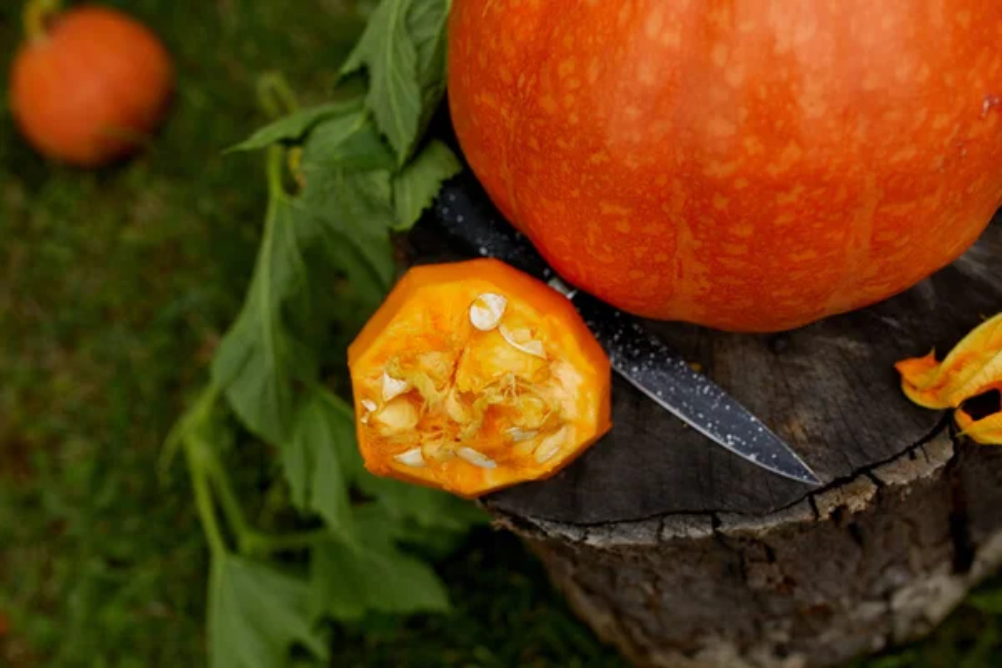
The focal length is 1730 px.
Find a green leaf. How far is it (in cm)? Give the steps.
Position in the image: (266, 326)
Endpoints: (256, 433), (279, 152)
Apparent span = sqrt((279 - 256)^2 + (433 - 152)^2) = 282 px
True span: about 11.6 cm
Distance from the camera = focal length * true span / apparent span = 1730 * 11.6 / 282 = 71.2 cm
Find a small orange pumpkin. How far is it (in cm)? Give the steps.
Position in the image: (475, 379)
Endpoints: (354, 379), (608, 379)
Apparent span = 608 - 354 = 254 px
True span: about 8.5 cm
Distance from the camera = focal length * true span / apparent span = 1730 * 8.5 / 254 = 57.9 cm
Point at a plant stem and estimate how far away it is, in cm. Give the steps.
Position in the image: (204, 503)
Endpoints: (187, 441), (219, 556)
Apparent span = sqrt((219 - 187)^2 + (556 - 441)^2) = 119 px
True span: about 5.7 cm
Distance from the camera = focal length * true span / apparent span = 1730 * 5.7 / 119 = 82.9 cm
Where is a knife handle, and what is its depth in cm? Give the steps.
Position in the image: (485, 227)
Endpoints: (441, 191), (548, 279)
Apparent span = sqrt((548 - 441)^2 + (279 - 191)^2) = 139 px
True span: about 5.2 cm
Distance from the camera = focal length * true span / apparent span = 1730 * 5.2 / 139 = 64.7 cm
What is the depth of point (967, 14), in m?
0.536
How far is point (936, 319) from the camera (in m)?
0.619
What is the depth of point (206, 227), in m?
0.976
